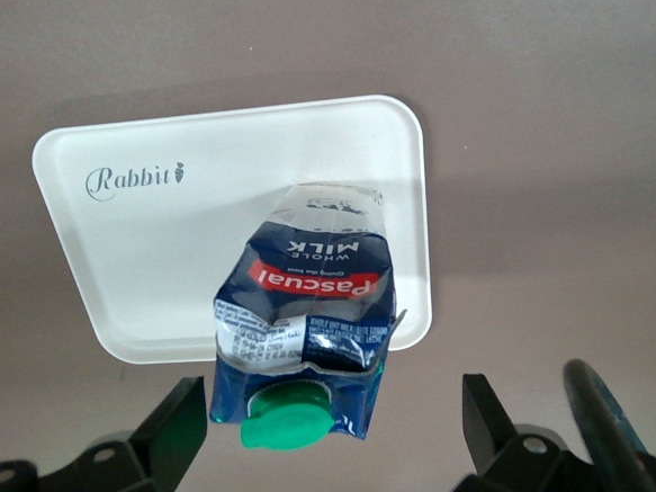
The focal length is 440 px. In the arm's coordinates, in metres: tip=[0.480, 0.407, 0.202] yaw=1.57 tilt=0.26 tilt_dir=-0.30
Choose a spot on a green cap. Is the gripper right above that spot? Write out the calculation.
Green cap: pixel (290, 418)
Going straight down, the gripper lands at: (334, 382)
Error right in the picture ~ -0.014 m
Error up in the picture ~ -0.006 m
Picture right, in the arm's axes = (cos(yaw), sin(yaw)) = (cos(1.57), sin(1.57)) = (0.001, 1.000)
Picture up, in the arm's axes = (-sin(yaw), cos(yaw)) = (-1.000, 0.001)
Move = error right * picture right + error up * picture up = -0.014 * (0.001, 1.000) + (-0.006) * (-1.000, 0.001) = (0.006, -0.014) m
Target = tip + move = (0.480, 0.407) + (0.006, -0.014) = (0.486, 0.393) m
Distance to move = sqrt(0.006**2 + (-0.014)**2) = 0.015 m
Lined up (within 0.02 m)? 0.015 < 0.02, so yes
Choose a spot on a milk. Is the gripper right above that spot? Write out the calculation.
Milk: pixel (305, 313)
Going straight down, the gripper lands at: (334, 382)
Error right in the picture ~ -0.012 m
Error up in the picture ~ 0.023 m
Picture right, in the arm's axes = (cos(yaw), sin(yaw)) = (cos(1.57), sin(1.57)) = (0.001, 1.000)
Picture up, in the arm's axes = (-sin(yaw), cos(yaw)) = (-1.000, 0.001)
Move = error right * picture right + error up * picture up = -0.012 * (0.001, 1.000) + 0.023 * (-1.000, 0.001) = (-0.023, -0.012) m
Target = tip + move = (0.480, 0.407) + (-0.023, -0.012) = (0.457, 0.395) m
Distance to move = sqrt((-0.023)**2 + (-0.012)**2) = 0.026 m
Lined up (within 0.02 m)? 0.026 >= 0.02, so no
